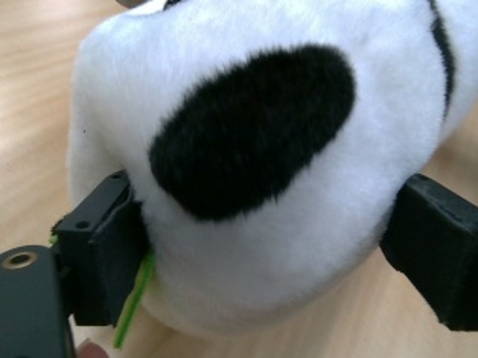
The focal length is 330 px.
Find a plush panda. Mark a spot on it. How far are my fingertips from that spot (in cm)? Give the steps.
Where the fingertips would meet: at (259, 188), depth: about 11.2 cm
Plush panda: at (268, 108), depth: about 8.6 cm
Forward = object depth - fingertip depth = 8.6 - 11.2 = -2.6 cm
Right of the fingertips: about 0.0 cm
Down from the fingertips: about -2.1 cm
Distance = sqrt(forward^2 + right^2 + down^2) = sqrt((-2.6)^2 + 0.0^2 + (-2.1)^2) = 3.3 cm
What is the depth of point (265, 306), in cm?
10.4
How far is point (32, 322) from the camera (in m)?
0.052
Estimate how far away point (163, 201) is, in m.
0.082
